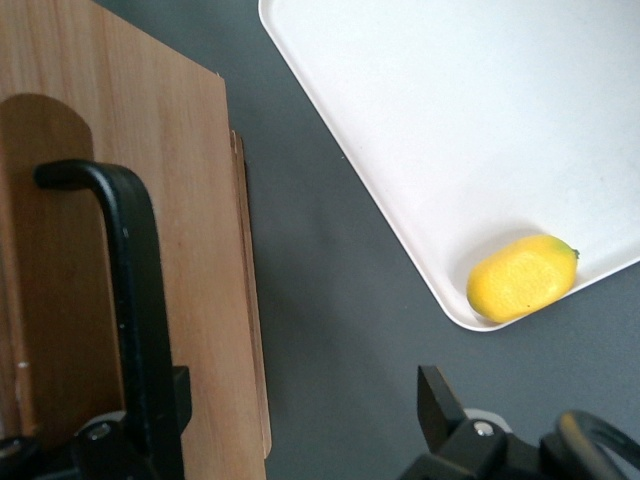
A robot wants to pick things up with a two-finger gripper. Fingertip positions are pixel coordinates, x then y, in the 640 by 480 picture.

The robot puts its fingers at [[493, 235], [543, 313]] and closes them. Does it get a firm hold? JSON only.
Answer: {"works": true}

